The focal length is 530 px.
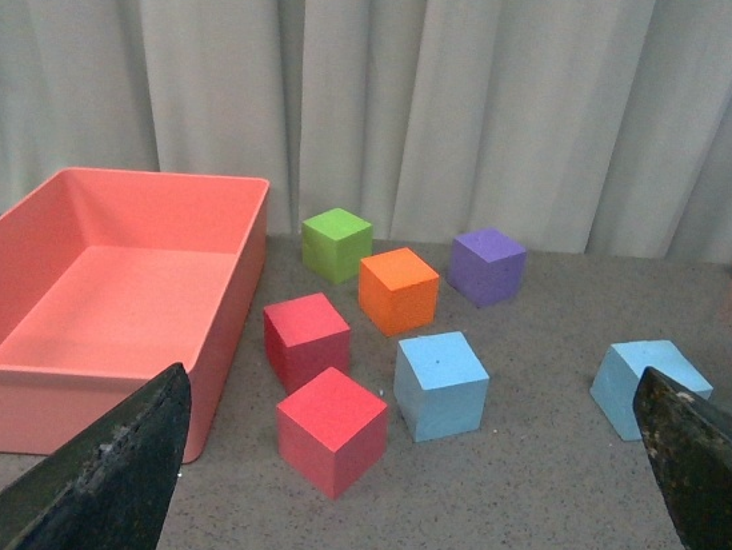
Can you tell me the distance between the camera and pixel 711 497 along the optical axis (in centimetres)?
8.0

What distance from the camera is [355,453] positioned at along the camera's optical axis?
0.38 meters

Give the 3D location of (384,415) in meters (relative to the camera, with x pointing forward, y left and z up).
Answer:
(0.394, -0.014, -0.105)

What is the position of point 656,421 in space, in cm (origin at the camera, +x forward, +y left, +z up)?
(9.3, -5.1, -2.6)

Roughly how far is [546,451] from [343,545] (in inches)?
7.36

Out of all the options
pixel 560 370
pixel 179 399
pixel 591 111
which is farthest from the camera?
pixel 591 111

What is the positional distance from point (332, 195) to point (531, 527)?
0.45 meters

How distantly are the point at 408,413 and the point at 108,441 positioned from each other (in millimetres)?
385

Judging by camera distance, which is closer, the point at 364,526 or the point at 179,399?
the point at 179,399

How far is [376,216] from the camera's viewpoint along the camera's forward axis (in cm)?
72.4

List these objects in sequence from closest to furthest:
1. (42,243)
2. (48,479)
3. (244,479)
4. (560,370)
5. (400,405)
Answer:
(48,479), (244,479), (400,405), (560,370), (42,243)

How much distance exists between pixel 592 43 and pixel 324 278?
396mm

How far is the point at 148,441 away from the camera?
8.0cm

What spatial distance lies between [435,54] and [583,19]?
0.530 ft

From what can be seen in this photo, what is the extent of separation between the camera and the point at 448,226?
718mm

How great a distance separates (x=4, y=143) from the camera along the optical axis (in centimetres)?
68.7

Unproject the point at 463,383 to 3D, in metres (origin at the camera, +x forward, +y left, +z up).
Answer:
(0.411, -0.075, -0.084)

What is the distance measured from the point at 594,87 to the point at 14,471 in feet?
2.19

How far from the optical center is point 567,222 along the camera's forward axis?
0.71 m

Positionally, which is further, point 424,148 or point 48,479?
point 424,148

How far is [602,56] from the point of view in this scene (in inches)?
23.15

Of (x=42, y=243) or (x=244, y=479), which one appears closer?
(x=244, y=479)

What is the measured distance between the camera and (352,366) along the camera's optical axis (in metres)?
0.51
